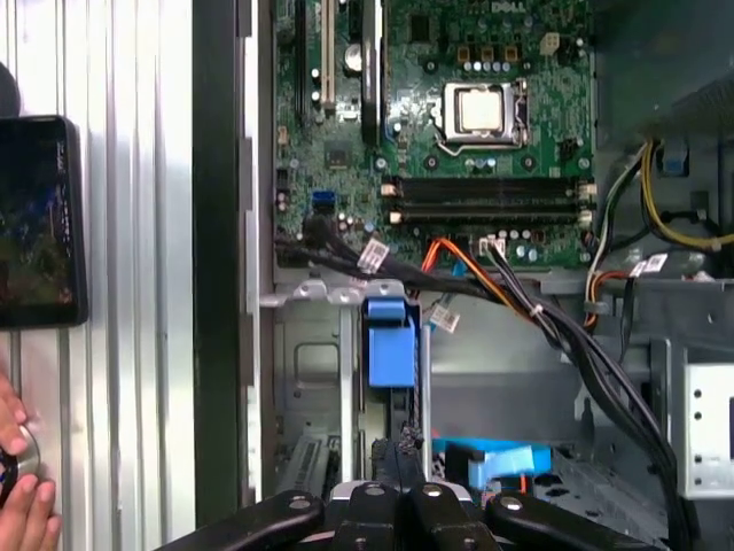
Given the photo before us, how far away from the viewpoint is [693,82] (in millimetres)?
251

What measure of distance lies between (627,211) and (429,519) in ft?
1.113

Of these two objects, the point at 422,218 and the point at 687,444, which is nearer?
the point at 687,444

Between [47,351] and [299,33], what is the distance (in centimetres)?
32.3

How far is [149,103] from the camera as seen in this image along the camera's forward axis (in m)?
0.365

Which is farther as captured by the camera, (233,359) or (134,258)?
(134,258)

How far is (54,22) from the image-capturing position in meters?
0.366

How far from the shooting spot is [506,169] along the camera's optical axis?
348 mm

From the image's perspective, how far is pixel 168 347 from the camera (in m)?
0.366

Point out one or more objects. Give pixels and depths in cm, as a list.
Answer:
- dark phone (40,219): 35.2 cm

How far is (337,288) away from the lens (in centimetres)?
20.7

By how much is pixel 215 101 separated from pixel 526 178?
0.240m

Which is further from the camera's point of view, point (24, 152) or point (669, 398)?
point (24, 152)

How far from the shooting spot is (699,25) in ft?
0.814

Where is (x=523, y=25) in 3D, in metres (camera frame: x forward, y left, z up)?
(0.349, -0.121, 0.198)

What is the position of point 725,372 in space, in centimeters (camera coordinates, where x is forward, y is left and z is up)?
(20.3, -16.2, -4.2)

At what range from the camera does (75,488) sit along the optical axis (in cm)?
36.5

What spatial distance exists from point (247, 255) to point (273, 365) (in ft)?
0.587
